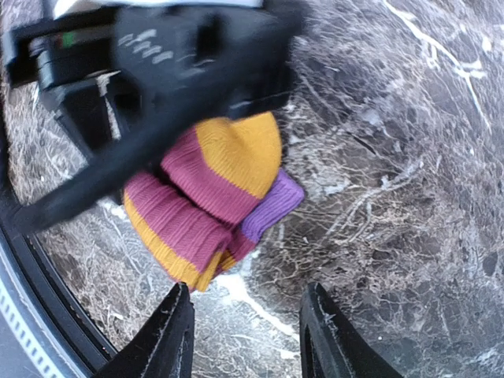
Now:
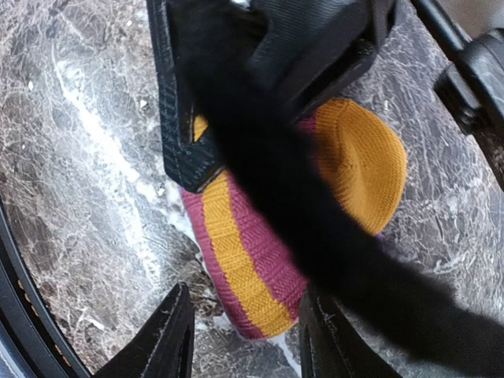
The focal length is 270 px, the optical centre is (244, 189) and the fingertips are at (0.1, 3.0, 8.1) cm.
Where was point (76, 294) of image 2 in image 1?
[101, 298]
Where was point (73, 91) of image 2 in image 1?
[65, 171]
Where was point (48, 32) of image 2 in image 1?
[40, 143]
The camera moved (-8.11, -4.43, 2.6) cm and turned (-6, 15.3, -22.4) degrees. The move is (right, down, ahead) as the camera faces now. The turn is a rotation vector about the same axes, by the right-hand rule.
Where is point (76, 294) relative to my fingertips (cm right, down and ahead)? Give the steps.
Match in image 1: (101, 298)
Lens distortion: too large to triangulate
Depth by eye: about 11.4 cm
Right of the camera: about -8.7 cm
Down from the camera: about 5.4 cm
Offset = (right, down, depth) - fingertips = (-8.7, 5.4, 11.4) - (0.1, 3.0, 8.1) = (-8.8, 2.4, 3.3) cm
Between the fingers? no
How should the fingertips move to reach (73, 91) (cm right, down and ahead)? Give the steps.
Match in image 1: (65, 171)
Lens distortion: too large to triangulate
Depth by eye: about 11.1 cm
Right of the camera: about -8.6 cm
Down from the camera: about -4.9 cm
Offset = (right, down, depth) - fingertips = (-8.6, -4.9, 11.1) - (0.1, 3.0, 8.1) = (-8.7, -7.9, 3.0) cm
Between the fingers? no
